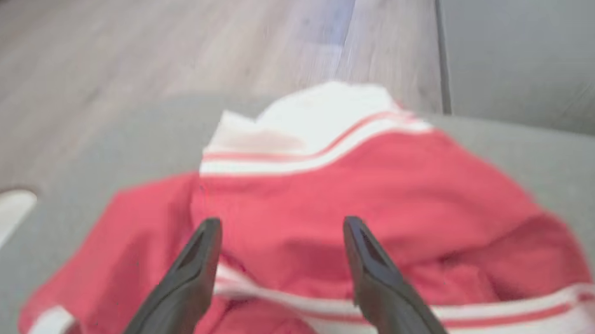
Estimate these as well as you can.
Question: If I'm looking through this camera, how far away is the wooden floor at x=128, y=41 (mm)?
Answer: approx. 1212 millimetres

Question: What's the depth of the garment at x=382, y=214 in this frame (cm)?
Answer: approx. 15.1 centimetres

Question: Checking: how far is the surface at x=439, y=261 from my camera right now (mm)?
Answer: approx. 139 millimetres

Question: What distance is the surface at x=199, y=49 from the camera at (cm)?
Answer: approx. 116.0 centimetres

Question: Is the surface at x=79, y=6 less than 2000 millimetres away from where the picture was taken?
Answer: yes

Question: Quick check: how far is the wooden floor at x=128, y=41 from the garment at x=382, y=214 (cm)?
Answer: approx. 136.7 centimetres

